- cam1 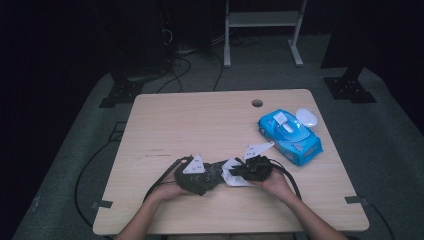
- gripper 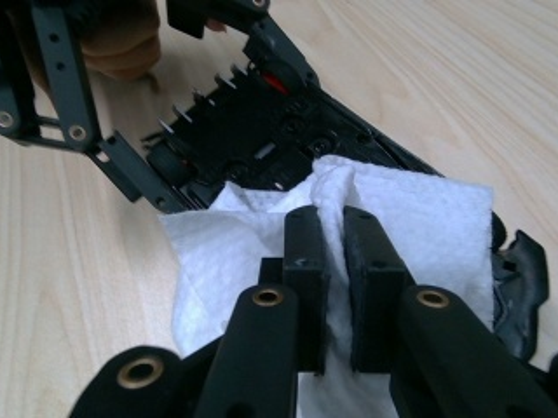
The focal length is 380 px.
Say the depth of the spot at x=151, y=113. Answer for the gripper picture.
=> 8.4 inches
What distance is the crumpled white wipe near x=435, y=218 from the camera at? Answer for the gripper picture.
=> 3.8 inches
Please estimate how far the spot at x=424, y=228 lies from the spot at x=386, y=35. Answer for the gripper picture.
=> 6.7 inches
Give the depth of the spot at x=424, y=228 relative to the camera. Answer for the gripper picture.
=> 3.8 inches
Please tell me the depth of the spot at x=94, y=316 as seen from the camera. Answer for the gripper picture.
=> 5.8 inches
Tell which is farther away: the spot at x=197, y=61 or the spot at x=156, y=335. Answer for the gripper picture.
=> the spot at x=197, y=61
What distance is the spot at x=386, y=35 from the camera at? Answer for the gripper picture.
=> 8.8 inches
